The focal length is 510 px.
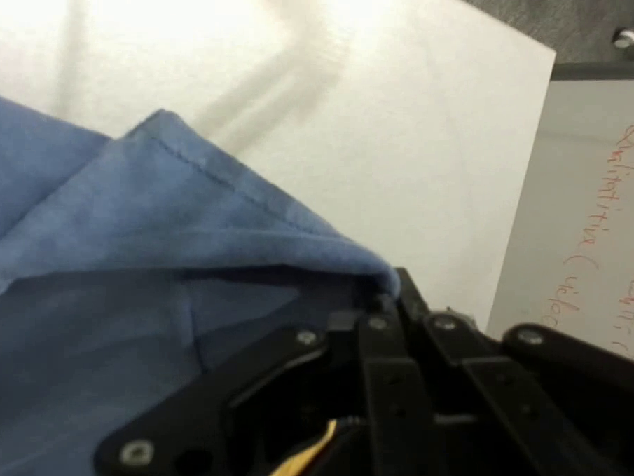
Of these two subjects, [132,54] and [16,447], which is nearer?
[16,447]

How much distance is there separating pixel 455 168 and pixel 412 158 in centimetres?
4.4

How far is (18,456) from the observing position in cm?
18.9

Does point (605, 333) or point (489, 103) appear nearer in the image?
point (489, 103)

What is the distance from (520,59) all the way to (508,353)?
0.32m

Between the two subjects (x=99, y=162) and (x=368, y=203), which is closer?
(x=99, y=162)

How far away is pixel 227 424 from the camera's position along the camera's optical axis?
93 mm

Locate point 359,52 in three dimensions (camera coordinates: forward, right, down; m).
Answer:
(0.294, 0.024, -0.106)

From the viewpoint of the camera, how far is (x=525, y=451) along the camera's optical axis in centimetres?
8.0

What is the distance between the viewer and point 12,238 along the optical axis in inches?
7.15

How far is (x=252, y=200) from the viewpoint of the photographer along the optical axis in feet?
0.64

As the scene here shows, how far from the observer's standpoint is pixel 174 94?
23.7 cm

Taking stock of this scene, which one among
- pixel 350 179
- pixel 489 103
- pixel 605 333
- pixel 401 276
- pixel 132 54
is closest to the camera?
pixel 401 276

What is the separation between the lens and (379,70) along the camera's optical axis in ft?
1.00

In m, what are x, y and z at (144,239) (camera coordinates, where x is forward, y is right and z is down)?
(0.187, -0.064, 0.001)

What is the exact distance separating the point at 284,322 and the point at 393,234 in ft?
0.58

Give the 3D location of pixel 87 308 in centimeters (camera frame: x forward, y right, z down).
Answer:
(19.8, -9.1, 2.8)

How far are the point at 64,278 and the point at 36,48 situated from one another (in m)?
0.09

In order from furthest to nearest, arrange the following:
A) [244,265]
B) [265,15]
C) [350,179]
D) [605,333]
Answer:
1. [605,333]
2. [350,179]
3. [265,15]
4. [244,265]

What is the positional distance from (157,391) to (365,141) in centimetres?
18.7

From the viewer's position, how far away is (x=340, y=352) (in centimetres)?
12.5

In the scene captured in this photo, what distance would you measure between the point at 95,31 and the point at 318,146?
12.9 centimetres

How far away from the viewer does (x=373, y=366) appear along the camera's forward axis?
10.3cm
